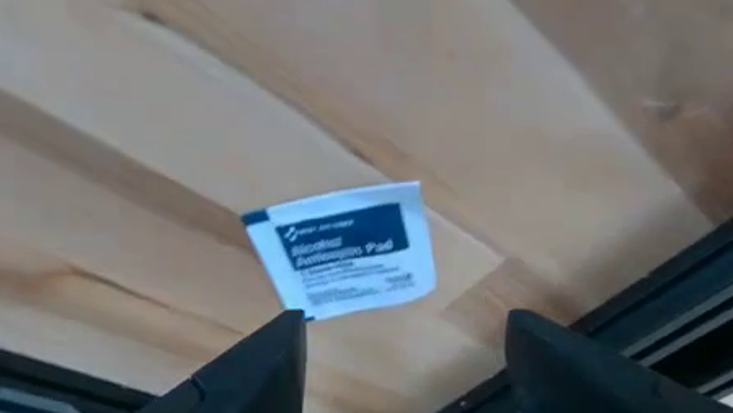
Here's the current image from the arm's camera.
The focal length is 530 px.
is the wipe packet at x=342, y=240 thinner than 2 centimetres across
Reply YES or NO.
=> NO
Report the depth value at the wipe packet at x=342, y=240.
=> 0.161 metres
